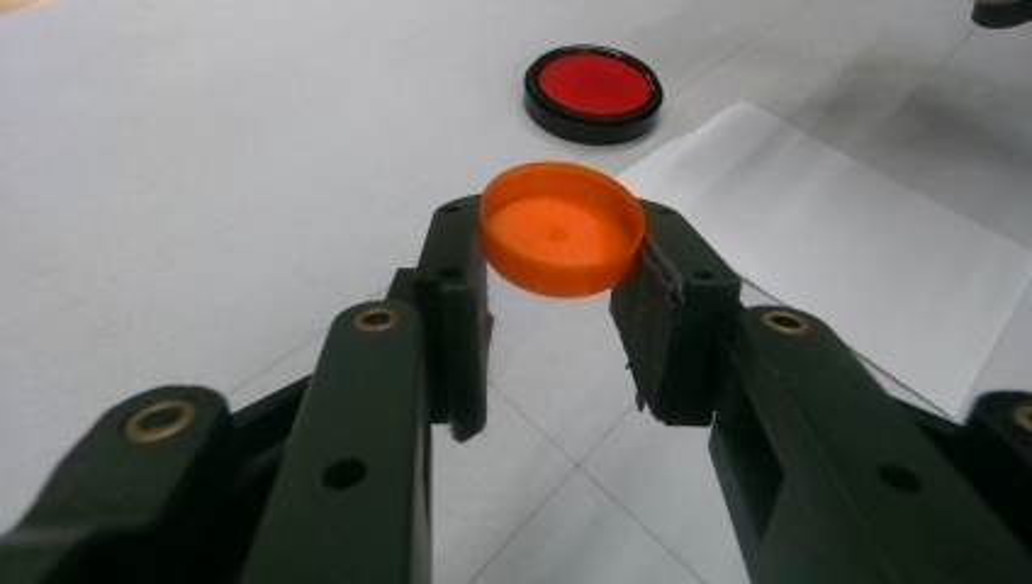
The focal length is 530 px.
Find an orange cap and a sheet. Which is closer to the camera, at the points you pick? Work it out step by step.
Orange cap: pixel (561, 227), depth ≈ 10.9 cm
Sheet: pixel (840, 256), depth ≈ 21.7 cm
Depths: 10.9 < 21.7
Closer to the camera: orange cap
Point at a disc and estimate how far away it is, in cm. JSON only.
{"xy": [595, 93], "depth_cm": 25.7}
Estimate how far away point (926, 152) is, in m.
0.27
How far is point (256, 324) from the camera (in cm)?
18.0
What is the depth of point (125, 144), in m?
0.23
